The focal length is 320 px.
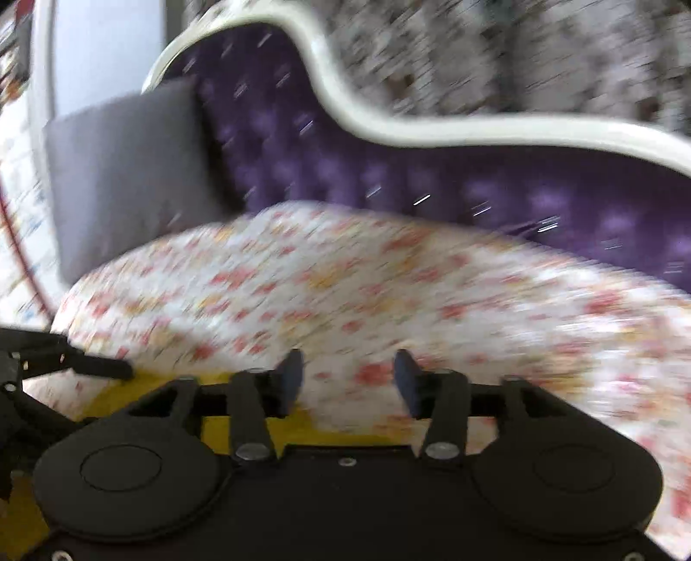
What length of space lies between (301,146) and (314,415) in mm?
515

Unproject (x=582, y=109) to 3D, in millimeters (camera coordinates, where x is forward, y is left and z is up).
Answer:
(277, -292, 219)

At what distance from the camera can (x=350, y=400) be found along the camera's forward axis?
19.2 centimetres

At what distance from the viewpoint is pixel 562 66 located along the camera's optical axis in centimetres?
25.9

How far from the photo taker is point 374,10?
0.383 metres

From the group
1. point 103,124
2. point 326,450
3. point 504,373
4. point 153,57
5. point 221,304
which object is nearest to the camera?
point 326,450

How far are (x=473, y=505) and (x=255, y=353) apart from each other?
0.218m

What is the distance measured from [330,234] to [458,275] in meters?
0.203

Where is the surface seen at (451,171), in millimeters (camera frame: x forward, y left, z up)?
(406, -139, 156)

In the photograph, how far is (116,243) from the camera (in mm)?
457

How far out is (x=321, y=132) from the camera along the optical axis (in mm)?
540

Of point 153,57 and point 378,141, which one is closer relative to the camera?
point 378,141

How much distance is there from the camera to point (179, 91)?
0.507 metres

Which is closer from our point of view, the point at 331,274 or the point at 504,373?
the point at 504,373

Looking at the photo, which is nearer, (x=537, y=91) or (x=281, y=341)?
(x=281, y=341)

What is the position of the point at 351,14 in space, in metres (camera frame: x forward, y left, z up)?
(0.401, -0.003, 0.459)

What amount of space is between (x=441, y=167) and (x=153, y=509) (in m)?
0.461

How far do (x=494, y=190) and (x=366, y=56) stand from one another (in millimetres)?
319

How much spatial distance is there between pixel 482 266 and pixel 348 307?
0.528ft

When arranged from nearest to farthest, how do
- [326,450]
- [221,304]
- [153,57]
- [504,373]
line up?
[326,450] → [504,373] → [221,304] → [153,57]

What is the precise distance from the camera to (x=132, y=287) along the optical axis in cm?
36.3

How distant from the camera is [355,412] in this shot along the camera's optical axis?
18.4cm

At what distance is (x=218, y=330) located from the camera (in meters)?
0.269
